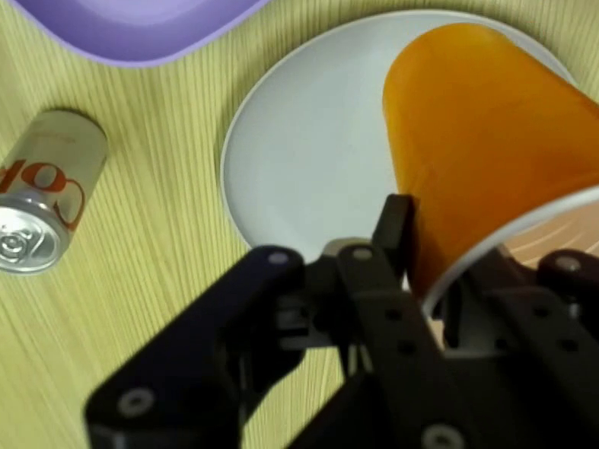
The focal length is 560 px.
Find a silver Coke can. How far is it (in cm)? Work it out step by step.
Location: (30, 204)
Opposite edges: (0, 166), (80, 219)
Span in the image = √((80 − 0)² + (219 − 166)²) = 96 px
Actual span ≈ 5.4 cm
Depth = focal length × actual span / span in the image = 560 × 5.4 / 96 = 31.5 cm
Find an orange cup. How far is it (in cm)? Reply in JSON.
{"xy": [533, 177], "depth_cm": 12.1}
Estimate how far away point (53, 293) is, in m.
0.497
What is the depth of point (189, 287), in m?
0.490
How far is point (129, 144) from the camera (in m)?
0.404
